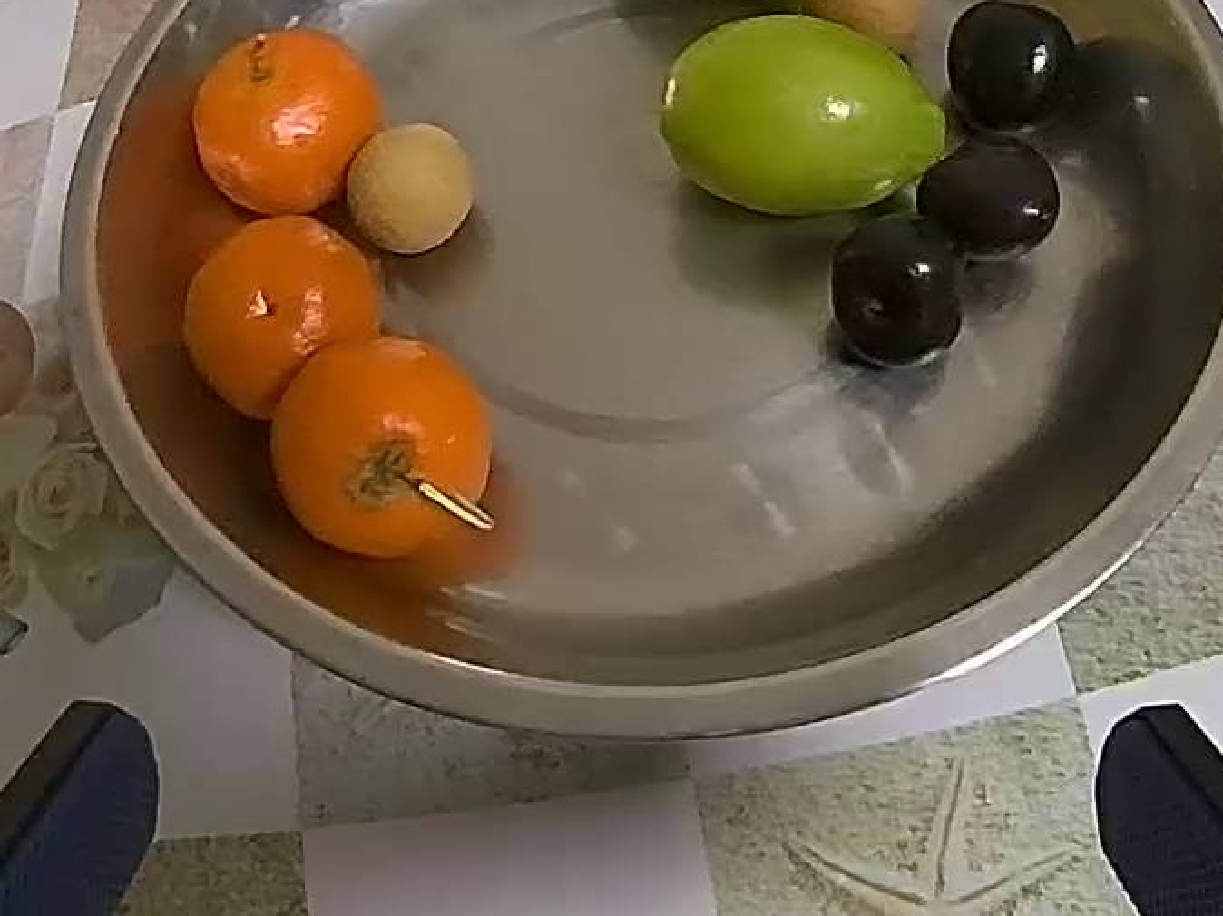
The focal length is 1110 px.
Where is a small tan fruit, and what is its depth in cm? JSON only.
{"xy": [407, 191], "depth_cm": 21.0}
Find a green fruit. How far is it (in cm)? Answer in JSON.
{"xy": [790, 116], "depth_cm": 19.6}
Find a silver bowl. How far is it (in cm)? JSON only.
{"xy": [750, 526], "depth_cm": 19.3}
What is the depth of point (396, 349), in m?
0.18
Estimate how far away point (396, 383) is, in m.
0.18
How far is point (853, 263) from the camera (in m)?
0.19
